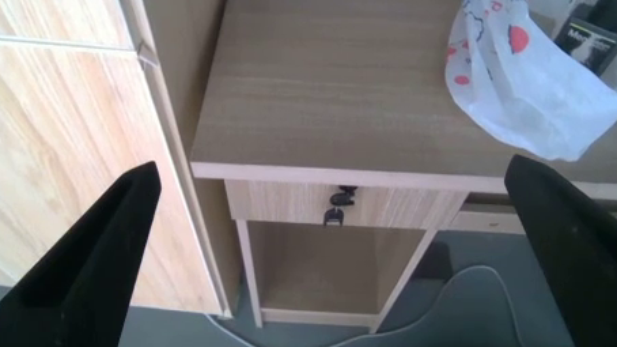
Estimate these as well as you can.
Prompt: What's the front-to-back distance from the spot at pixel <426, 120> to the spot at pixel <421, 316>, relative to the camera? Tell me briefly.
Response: 0.569 m behind.

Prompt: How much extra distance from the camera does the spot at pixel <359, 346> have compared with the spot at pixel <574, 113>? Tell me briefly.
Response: Close to 0.594 m.

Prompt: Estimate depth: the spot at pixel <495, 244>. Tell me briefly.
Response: Close to 1.216 m.

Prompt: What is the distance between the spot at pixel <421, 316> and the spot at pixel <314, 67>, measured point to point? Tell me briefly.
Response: Somewhere around 0.751 m.

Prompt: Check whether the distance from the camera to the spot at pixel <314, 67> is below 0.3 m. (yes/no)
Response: no

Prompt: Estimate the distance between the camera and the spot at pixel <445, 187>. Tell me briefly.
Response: Somewhere near 0.485 m.

